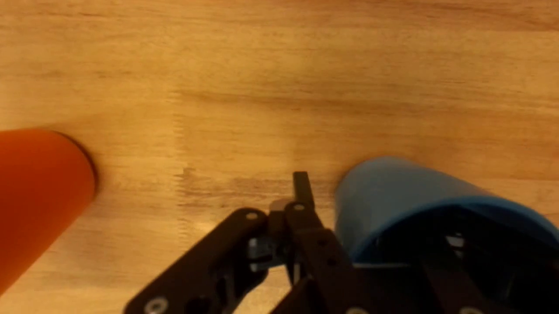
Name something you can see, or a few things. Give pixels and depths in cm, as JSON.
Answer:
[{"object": "orange cup", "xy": [42, 182], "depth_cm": 14.7}, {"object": "blue cup", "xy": [384, 188], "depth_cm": 13.9}]

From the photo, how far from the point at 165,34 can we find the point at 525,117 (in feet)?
0.643

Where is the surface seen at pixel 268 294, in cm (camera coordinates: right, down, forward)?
(-0.8, 9.2, 21.6)

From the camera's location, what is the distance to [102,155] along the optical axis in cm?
18.9

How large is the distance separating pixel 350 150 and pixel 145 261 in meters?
0.151

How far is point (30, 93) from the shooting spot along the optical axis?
0.180 meters

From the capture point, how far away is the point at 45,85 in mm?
178

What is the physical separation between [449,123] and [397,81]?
3.8 cm

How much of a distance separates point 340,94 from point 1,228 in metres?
0.159

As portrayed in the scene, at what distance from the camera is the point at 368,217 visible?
4.96 inches

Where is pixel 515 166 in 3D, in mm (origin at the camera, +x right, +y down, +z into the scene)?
(132, 4, 180)

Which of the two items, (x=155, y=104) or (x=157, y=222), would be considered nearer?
(x=155, y=104)

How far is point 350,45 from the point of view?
165mm

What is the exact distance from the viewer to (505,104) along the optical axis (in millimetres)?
170

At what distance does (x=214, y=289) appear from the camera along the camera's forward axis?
86 mm

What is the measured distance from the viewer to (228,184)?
7.55 inches

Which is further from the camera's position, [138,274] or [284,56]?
[138,274]
